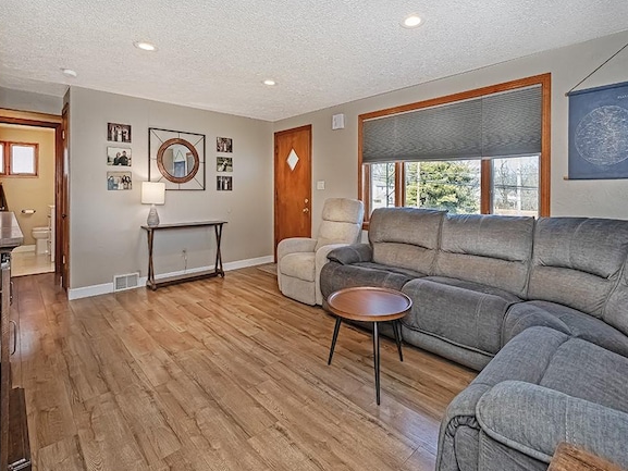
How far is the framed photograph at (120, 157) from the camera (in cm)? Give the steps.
Endpoints: (106, 156), (131, 156)
True size ≈ 30.1 cm
Apparent size = 131 − 106 = 25 px
Focal length ≈ 350 px
Distance = focal length × true size / apparent size = 350 × 30.1 / 25 = 421.4 cm
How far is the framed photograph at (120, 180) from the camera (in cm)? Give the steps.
Endpoints: (106, 181), (132, 181)
True size ≈ 30.9 cm
Apparent size = 132 − 106 = 26 px
Distance = focal length × true size / apparent size = 350 × 30.9 / 26 = 416.0 cm
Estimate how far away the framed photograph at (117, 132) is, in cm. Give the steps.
Endpoints: (107, 132), (131, 132)
True size ≈ 29.7 cm
Apparent size = 131 − 107 = 24 px
Distance = focal length × true size / apparent size = 350 × 29.7 / 24 = 433.1 cm
